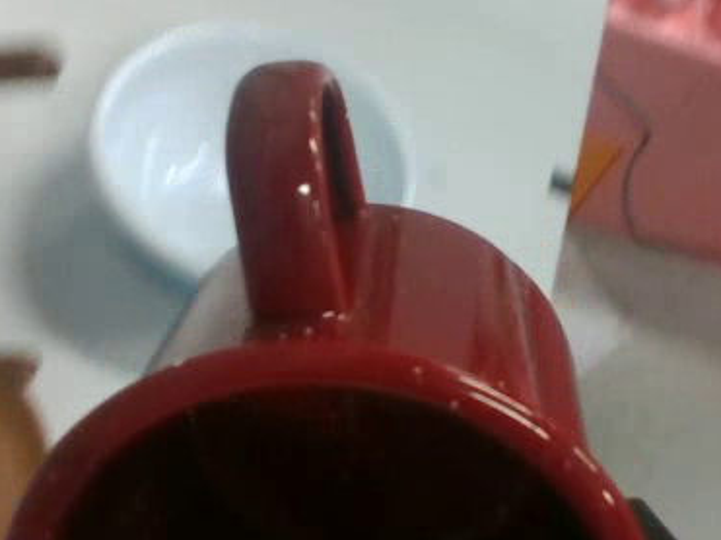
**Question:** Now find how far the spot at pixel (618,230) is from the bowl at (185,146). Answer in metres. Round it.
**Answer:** Close to 0.87 m.

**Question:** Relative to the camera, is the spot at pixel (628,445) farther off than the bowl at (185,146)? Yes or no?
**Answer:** Yes

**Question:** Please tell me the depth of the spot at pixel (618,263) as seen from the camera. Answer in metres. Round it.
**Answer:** 1.33 m, roughly.

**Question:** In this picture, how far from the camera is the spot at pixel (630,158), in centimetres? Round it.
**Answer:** I'd estimate 122 cm.

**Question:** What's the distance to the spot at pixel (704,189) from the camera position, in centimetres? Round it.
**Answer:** Around 124 cm.

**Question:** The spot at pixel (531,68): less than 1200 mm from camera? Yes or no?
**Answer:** Yes

